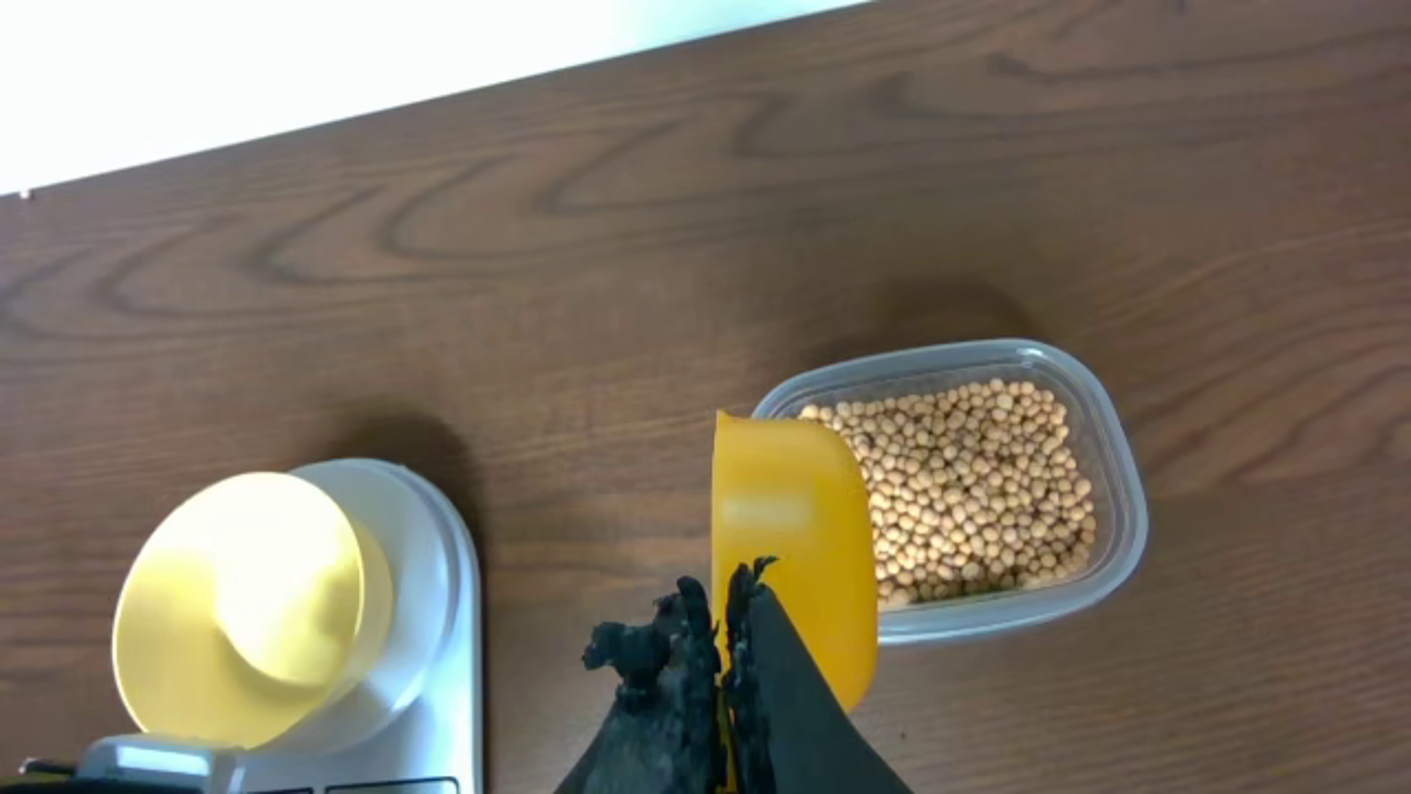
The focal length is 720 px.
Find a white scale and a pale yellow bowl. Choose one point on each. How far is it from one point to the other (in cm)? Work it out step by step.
White scale: at (389, 742), depth ≈ 34.3 cm
Pale yellow bowl: at (252, 620), depth ≈ 35.2 cm
Difference across the image ≈ 9.1 cm
Depth difference = 35.2 − 34.3 = 0.9 cm
Total distance = √(difference across the image² + depth difference²) = √(9.1² + 0.9²) = 9.1 cm
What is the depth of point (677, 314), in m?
0.421
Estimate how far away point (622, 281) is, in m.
0.433
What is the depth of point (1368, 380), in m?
0.357
